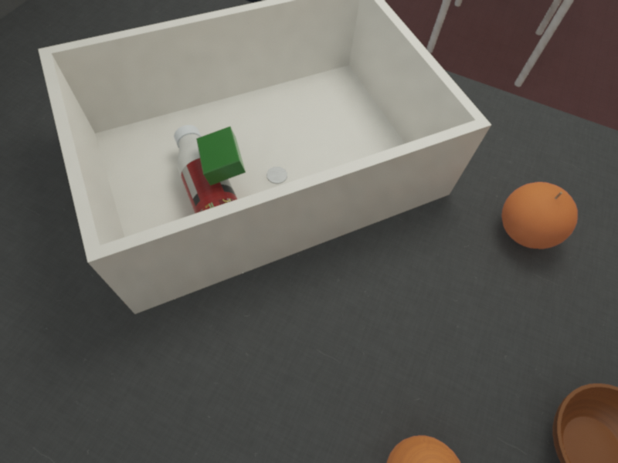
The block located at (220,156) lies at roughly 43.2 cm from the camera.
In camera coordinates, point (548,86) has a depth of 171.8 cm.
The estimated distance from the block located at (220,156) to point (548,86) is 173.8 cm.
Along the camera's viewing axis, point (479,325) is 44.1 cm out.
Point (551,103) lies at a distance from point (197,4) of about 150.6 cm.
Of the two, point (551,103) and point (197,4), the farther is point (551,103).
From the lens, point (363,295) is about 45.0 cm away.
